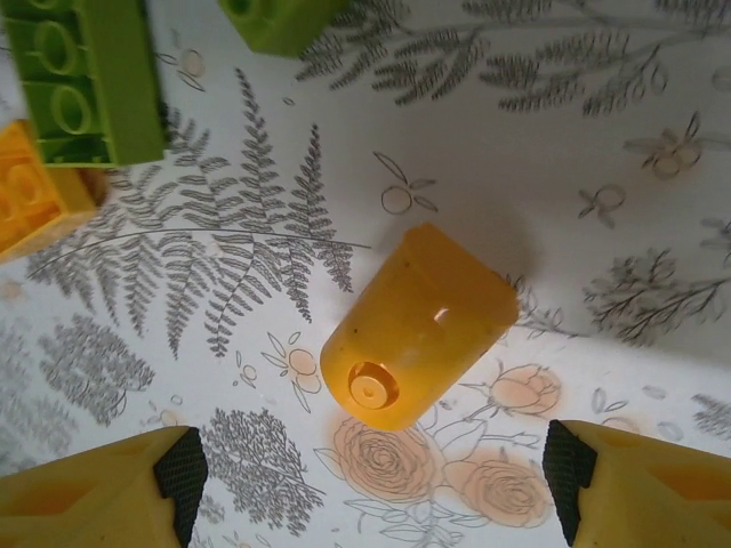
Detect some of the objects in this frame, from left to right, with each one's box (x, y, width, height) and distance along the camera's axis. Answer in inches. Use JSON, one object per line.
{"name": "green toy brick", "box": [0, 0, 166, 168], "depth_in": 4.8}
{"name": "orange plastic toy block", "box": [0, 121, 97, 142], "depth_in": 5.8}
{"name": "green toy brick", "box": [218, 0, 132, 57], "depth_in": 3.9}
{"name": "orange plastic toy block", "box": [321, 224, 196, 206], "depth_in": 3.8}

